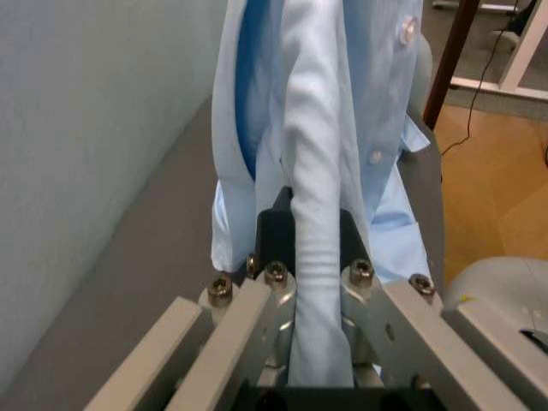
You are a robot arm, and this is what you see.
1. How long would a straight line from the spot at <142, 25> to the spot at <162, 283> be, in inches?
15.7
2. Do you think the spot at <238, 330> or the spot at <142, 25> is closer to the camera?
spot at <238, 330>
3. Compute the norm of the vector from the spot at <88, 328> to the spot at <63, 107>. Answer in inches.
10.9
4. Find the distance between the spot at <238, 330> and the spot at <521, 136>. Answer in inches.
64.8
5. From the camera, how far is the spot at <143, 264>, in inches?
20.4
6. Identify whichever of the spot at <521, 136> and the spot at <162, 283> lies farther from the camera.
spot at <521, 136>
7. Check whether the distance from the camera to the spot at <88, 328> is below 13 inches.
nope
8. How much distance separates the camera from the spot at <63, 107>, in inches?
17.5
